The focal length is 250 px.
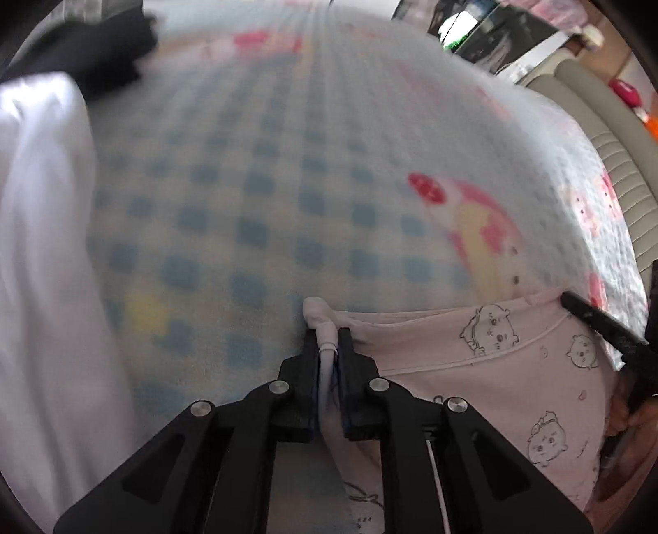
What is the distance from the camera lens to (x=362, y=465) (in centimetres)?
8.3

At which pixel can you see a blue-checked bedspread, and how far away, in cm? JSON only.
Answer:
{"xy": [288, 185], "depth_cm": 12.0}

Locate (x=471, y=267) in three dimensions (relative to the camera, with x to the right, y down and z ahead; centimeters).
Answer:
(8.9, -0.3, 13.3)

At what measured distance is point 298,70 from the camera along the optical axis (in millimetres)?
190

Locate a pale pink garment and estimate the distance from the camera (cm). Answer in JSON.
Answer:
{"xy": [494, 370], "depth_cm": 11.0}

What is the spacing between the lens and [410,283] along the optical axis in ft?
0.37

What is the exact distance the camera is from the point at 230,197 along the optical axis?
0.11m

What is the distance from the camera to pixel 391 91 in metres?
0.22

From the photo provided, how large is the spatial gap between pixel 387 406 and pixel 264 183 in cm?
10.8

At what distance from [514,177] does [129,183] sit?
375 millimetres

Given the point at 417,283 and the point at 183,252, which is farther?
the point at 417,283

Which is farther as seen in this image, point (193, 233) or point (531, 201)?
point (531, 201)

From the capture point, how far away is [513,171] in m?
0.24

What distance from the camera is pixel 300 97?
6.41 inches

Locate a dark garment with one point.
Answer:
(99, 49)

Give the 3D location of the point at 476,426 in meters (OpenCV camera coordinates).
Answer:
(0.043, 0.043, 0.051)

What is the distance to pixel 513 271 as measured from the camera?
147mm

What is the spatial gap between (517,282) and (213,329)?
0.626ft

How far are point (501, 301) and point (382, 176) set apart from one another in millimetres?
109

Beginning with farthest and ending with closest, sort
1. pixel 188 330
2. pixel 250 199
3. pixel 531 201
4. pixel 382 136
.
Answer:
pixel 531 201
pixel 382 136
pixel 250 199
pixel 188 330
